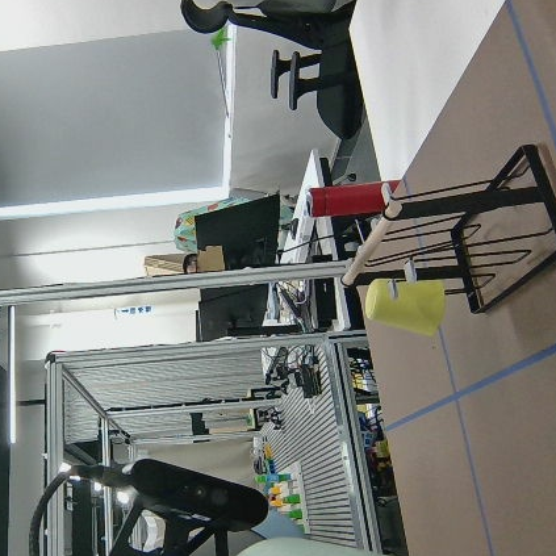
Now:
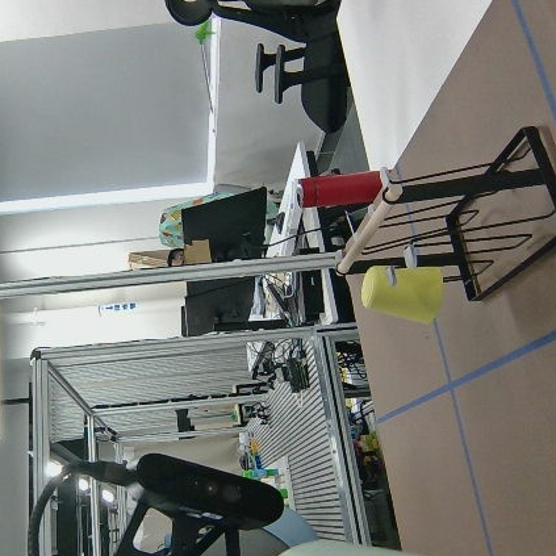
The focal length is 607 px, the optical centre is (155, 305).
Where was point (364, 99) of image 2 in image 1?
[376, 108]
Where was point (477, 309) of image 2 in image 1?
[480, 321]
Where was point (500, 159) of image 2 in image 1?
[500, 176]
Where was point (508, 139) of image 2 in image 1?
[508, 157]
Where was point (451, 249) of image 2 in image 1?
[455, 262]
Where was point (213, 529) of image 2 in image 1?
[203, 530]
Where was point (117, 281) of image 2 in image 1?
[131, 288]
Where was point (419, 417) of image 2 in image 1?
[426, 425]
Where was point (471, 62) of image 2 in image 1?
[474, 79]
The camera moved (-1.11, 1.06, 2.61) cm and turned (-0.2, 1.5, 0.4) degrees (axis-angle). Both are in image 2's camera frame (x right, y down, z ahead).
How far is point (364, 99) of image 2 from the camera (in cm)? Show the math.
Same point in image 1: (376, 108)
Lens distortion: small
With the camera's turn undone = (376, 108) rotated by (0.2, -1.5, -0.4) degrees = (357, 106)
Parallax in x = 357 - 364 = -7 px, too small to triangulate
Depth ≈ 151.2 cm
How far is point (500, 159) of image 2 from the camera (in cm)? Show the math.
Same point in image 1: (500, 176)
Lens distortion: small
With the camera's turn undone = (500, 176) rotated by (0.2, -1.5, -0.4) degrees = (479, 173)
Parallax in x = 479 - 500 = -21 px
Pixels from centre = 479 - 155 = 324 px
Depth = (focal length · move right - pixels from centre · move ahead) / parallax = (607 · (-1.11) - 324 · 2.61) / (-21) = (-673.77 - 845.64) / (-21) = -1519.41 / (-21) = 72.4 cm
